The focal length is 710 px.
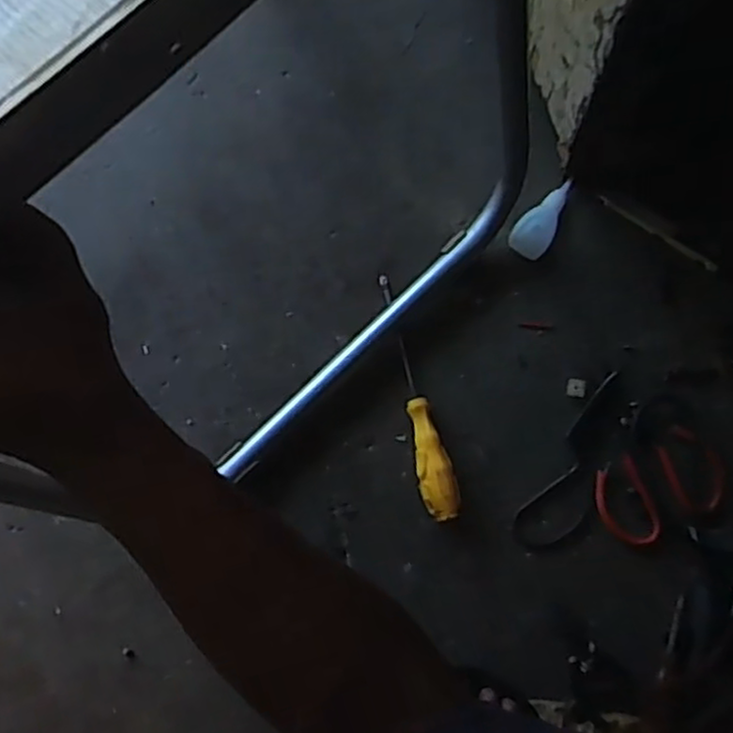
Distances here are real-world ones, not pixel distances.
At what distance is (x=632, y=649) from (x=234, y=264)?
19.25 inches

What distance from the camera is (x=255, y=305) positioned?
0.648 meters

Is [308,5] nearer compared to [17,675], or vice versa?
[17,675]

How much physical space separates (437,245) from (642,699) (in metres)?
0.438

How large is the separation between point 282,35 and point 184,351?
307 mm

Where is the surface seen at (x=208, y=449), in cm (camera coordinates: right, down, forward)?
(-13.5, 7.2, 62.1)

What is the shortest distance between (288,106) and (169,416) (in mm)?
303

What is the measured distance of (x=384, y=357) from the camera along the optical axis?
626mm

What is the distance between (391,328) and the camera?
2.044 feet

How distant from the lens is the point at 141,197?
0.665 meters

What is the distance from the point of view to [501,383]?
63.4 centimetres

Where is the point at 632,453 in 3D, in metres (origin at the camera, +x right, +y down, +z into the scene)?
(0.238, 0.078, 0.616)

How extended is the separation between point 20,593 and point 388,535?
1.036ft

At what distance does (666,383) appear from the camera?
2.064 feet

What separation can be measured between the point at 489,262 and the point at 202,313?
0.261 meters

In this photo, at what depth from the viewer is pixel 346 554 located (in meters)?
0.617

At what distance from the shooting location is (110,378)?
29.8 cm

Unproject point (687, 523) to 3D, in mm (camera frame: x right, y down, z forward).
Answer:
(283, 138, 601)

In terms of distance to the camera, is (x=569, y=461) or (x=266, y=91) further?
(x=266, y=91)

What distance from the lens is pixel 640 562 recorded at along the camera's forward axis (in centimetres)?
60.2
